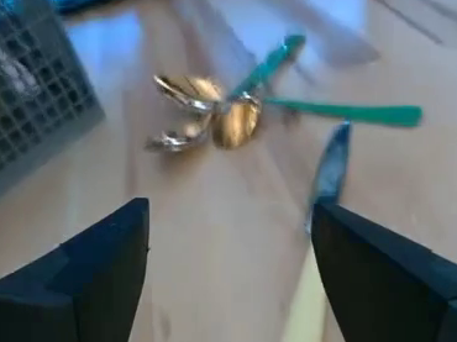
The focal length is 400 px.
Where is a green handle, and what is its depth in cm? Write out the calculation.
Pixel: (398, 116)
Opposite edges: (294, 109), (421, 117)
Size in pixels = √((421 − 294)² + (117 − 109)²) = 127 px
Physical size ≈ 8.6 cm
Depth = focal length × physical size / size in pixels = 400 × 8.6 / 127 = 27.1 cm
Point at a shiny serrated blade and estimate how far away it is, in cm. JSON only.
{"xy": [332, 166], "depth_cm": 25.1}
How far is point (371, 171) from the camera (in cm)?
24.2
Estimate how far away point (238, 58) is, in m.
0.39
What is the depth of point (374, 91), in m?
0.30
